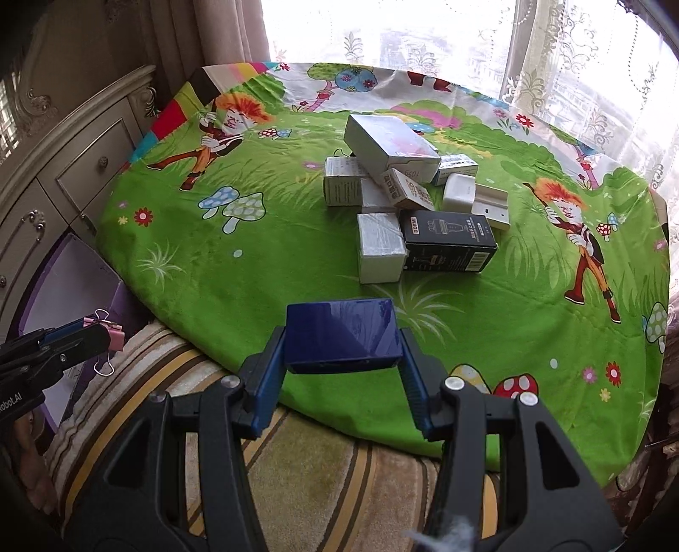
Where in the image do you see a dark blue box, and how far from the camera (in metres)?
[343,335], 0.104 metres

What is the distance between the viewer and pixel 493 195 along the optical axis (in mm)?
274

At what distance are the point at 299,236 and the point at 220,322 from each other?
112mm

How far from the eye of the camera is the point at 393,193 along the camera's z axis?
20.3 cm

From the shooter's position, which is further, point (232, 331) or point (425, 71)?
point (425, 71)

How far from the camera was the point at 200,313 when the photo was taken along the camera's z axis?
20.2cm

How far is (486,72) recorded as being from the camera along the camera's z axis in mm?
432

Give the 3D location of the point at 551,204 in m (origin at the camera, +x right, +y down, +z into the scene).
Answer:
(0.313, -0.089, 0.293)

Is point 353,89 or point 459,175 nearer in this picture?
point 459,175

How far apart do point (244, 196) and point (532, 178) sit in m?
0.436

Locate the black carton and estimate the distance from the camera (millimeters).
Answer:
(449,242), 196 millimeters

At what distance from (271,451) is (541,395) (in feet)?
0.692

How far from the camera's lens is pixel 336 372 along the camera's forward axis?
0.349ft

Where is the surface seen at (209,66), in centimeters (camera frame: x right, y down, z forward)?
(-26.5, -38.7, 35.2)

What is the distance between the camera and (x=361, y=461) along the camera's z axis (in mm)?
126

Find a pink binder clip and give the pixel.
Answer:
(117,339)

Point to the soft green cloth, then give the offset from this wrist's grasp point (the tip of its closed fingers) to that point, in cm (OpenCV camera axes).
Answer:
(263, 237), offset (-8.1, -6.3, 12.4)

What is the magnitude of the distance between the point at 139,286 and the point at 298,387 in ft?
0.664

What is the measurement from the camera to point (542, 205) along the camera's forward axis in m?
0.290

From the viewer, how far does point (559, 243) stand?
24.5 centimetres

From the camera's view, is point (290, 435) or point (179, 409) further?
point (290, 435)
